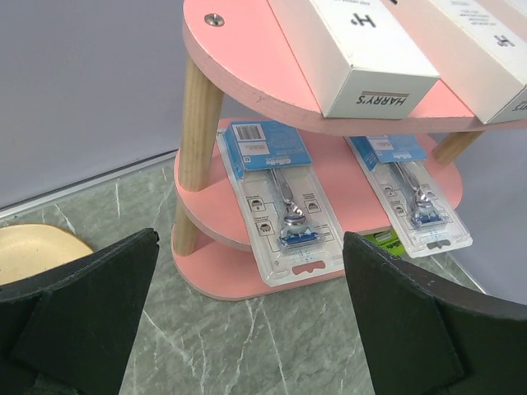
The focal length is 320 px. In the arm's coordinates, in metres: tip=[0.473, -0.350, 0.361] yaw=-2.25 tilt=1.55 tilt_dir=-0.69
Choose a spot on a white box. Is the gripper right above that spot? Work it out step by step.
White box: pixel (365, 69)
Where the gripper would land: (189, 372)
Offset right in the picture ~ 0.041 m
Offset up in the picture ~ 0.065 m
Picture right, in the arm's axes = (cos(yaw), sin(yaw)) = (cos(-2.25), sin(-2.25)) = (-0.628, -0.778)
Picture up, in the arm's axes = (-sin(yaw), cos(yaw)) = (0.778, -0.628)
Move = offset right * picture right + offset up * picture up = 0.041 * (-0.628, -0.778) + 0.065 * (0.778, -0.628) = (0.025, -0.073) m
Target = tip + move = (0.473, -0.350) + (0.025, -0.073) = (0.498, -0.423) m
Distance to move = sqrt(0.025**2 + (-0.073)**2) = 0.077 m
Lined up (within 0.02 m)? 0.077 >= 0.02, so no
